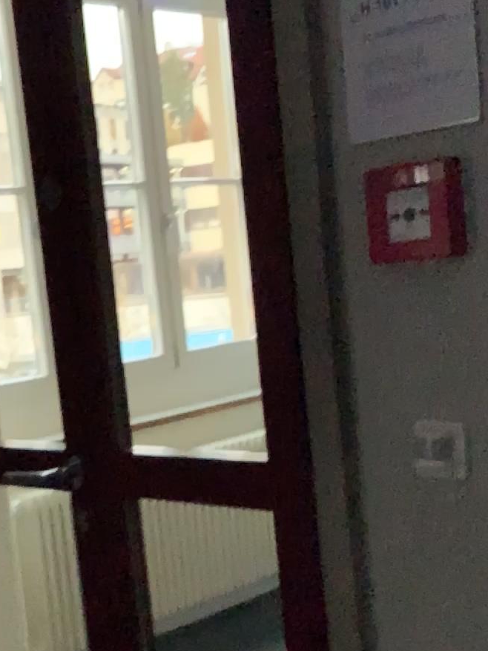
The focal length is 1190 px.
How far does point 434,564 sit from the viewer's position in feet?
5.78

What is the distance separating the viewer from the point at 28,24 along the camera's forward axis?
2.32m

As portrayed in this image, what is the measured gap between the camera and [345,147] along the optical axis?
1.79 m

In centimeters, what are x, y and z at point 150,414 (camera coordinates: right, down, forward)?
(-36, 35, 462)

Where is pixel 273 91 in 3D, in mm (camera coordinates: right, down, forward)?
(44, -366, 1915)

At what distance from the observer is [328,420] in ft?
6.00

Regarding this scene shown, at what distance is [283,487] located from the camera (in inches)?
76.3

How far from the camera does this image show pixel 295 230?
6.10 feet

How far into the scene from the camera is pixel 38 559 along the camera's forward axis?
3921 millimetres

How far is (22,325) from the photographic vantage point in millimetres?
4553

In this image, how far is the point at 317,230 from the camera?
183cm

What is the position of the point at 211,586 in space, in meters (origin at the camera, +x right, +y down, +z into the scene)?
(-0.12, 1.02, 4.60)

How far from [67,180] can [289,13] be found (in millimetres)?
643
